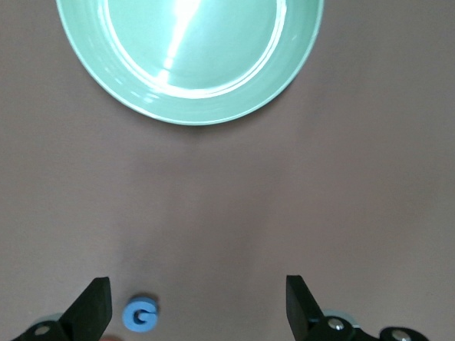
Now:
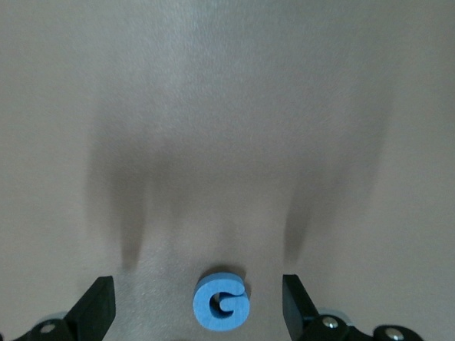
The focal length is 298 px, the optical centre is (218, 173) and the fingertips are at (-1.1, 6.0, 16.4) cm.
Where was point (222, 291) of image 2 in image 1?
[142, 308]
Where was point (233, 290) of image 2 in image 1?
[148, 309]
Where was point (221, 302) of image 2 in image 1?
[140, 315]
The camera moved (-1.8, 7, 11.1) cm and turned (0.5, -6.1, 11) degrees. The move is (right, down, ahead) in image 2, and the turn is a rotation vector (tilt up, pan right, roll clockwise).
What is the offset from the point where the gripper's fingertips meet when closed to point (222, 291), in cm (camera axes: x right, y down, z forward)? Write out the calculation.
Same point in image 1: (142, 308)
Lens distortion: small, but the parallax is too slight for a reliable depth
Depth ≈ 16.4 cm
Right of the camera = (x - centre x) * depth / focal length = (222 - 218) * 16.4 / 298 = 0.2 cm
Down from the camera = (y - centre y) * depth / focal length = (291 - 173) * 16.4 / 298 = 6.5 cm
From the fingertips = (right, down, depth) - fingertips = (0.2, 6.5, 16.4) - (-1.1, 6.0, 16.4) = (1.3, 0.5, 0.0) cm
Is that point where the fingertips would close? yes
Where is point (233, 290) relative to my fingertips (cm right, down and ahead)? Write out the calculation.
Same point in image 1: (148, 309)
Lens distortion: small
Without the rotation = (148, 309) rotated by (-0.5, 6.1, -11) degrees = (207, 318)
Parallax in y = 318 - 290 = 28 px
Pixels from centre = 318 - 173 = 145 px
Depth = (focal length * move down - pixels from centre * move ahead) / parallax = (298 * 7 - 145 * 11.1) / 28 = (2086 - 1609.5) / 28 = 476.5 / 28 = 17.0 cm
Right of the camera = (x - centre x) * depth / focal length = (233 - 218) * 17.0 / 298 = 0.9 cm
Down from the camera = (y - centre y) * depth / focal length = (290 - 173) * 17.0 / 298 = 6.7 cm
From the fingertips = (right, down, depth) - fingertips = (0.9, 6.7, 17.0) - (-1.1, 6.0, 16.4) = (2.0, 0.7, 0.6) cm
Is that point where the fingertips would close? maybe
